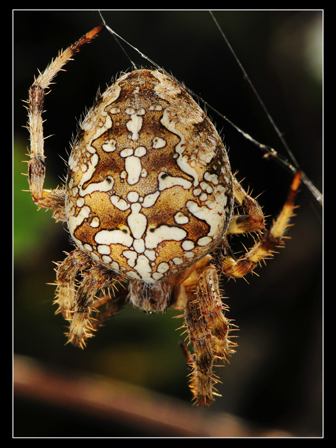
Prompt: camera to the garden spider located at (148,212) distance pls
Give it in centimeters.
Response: approximately 2.4 centimeters

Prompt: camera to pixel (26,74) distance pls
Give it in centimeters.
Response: approximately 3.5 centimeters

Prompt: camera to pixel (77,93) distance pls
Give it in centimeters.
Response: approximately 3.5 centimeters

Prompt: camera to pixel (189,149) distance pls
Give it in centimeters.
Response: approximately 2.4 centimeters

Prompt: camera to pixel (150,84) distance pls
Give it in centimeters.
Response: approximately 2.4 centimeters

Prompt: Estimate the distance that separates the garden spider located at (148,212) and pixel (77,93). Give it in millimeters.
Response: approximately 15 millimeters

